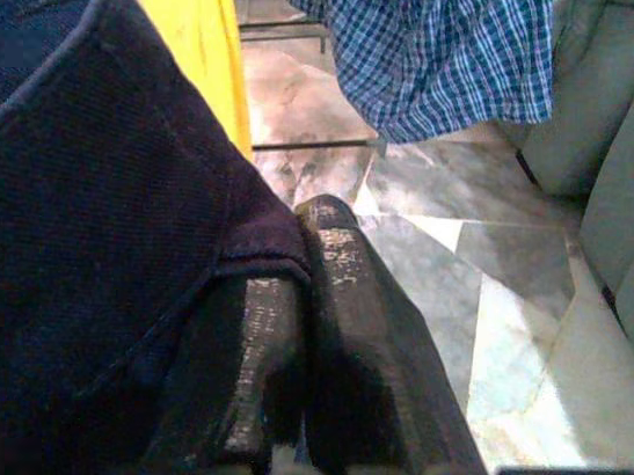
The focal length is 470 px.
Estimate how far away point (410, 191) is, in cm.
112.4
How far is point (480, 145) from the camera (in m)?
1.227
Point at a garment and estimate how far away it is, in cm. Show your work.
Position in the image: (443, 52)
Opposite edges: (330, 30), (549, 30)
Size in pixels = 549 - 330 = 219 px
Real size: about 29.6 cm
Depth = focal length * real size / size in pixels = 470 * 29.6 / 219 = 63.5 cm
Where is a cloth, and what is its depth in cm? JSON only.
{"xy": [74, 196], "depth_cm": 6.0}
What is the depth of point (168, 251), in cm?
6.6
